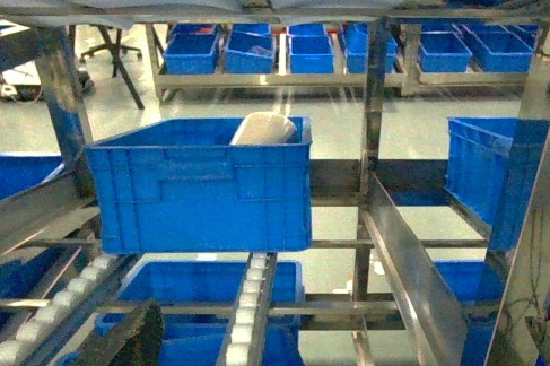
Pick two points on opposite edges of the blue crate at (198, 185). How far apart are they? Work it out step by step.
True size ≈ 30.1 cm
Opposite edges: (96, 187), (308, 183)
Size in the image = √((308 − 96)² + (187 − 183)²) = 212 px
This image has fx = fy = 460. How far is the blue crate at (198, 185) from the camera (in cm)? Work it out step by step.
Depth = focal length × true size / size in the image = 460 × 30.1 / 212 = 65.3 cm
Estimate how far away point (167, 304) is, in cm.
63.4
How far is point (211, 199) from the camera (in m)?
0.65
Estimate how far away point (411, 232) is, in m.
0.64
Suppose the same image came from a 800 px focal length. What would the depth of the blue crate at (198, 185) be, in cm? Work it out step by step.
Depth = focal length × true size / size in the image = 800 × 30.1 / 212 = 113.6 cm
